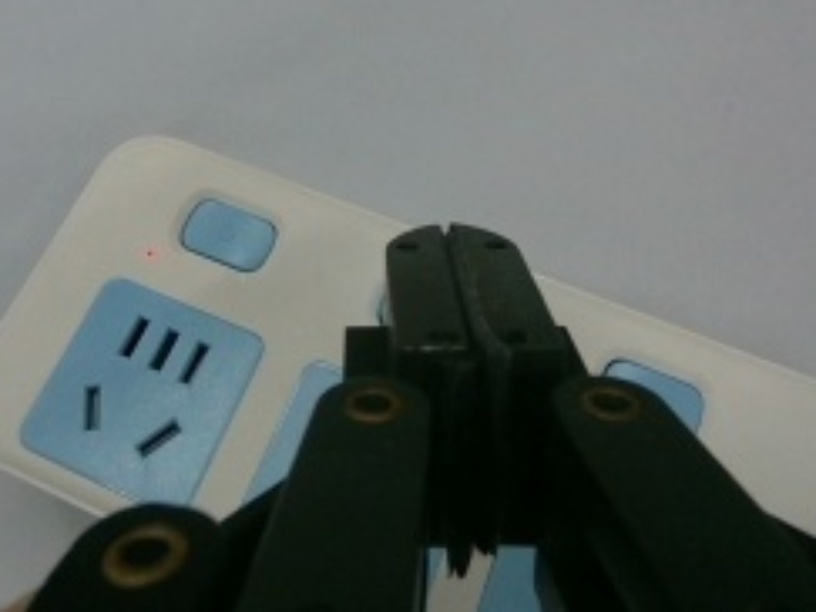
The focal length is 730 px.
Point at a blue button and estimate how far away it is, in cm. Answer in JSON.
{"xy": [230, 233], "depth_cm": 14.3}
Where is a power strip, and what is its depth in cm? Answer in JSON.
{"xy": [156, 368], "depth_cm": 13.3}
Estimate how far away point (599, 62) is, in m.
0.196
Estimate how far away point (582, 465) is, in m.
0.065
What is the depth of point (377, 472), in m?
0.063
